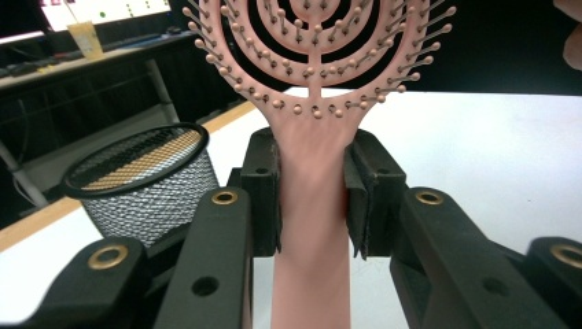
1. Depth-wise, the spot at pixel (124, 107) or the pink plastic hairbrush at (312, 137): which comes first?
The nearer one is the pink plastic hairbrush at (312, 137).
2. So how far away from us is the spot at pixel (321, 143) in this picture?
I'd say 3.6 inches.
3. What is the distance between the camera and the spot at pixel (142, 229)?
The depth is 6.9 inches.
